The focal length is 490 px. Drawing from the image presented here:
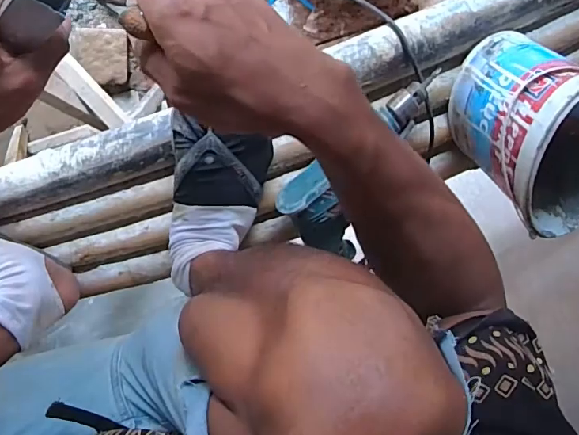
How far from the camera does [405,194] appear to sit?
30.3 centimetres

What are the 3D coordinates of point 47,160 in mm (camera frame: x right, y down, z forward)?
(-288, -64, 526)

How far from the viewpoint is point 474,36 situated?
1.819ft

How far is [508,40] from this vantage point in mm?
545

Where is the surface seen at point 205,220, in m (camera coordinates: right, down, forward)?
(-0.092, 0.003, 0.526)

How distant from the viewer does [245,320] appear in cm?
26.8

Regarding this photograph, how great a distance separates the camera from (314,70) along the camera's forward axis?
26.8 cm

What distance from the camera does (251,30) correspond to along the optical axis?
259 millimetres

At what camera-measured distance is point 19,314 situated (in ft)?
1.592

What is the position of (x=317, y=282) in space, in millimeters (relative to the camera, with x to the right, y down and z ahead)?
(15, 31, 237)

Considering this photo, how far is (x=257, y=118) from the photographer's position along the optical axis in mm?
273

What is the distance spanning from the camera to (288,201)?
1.845ft
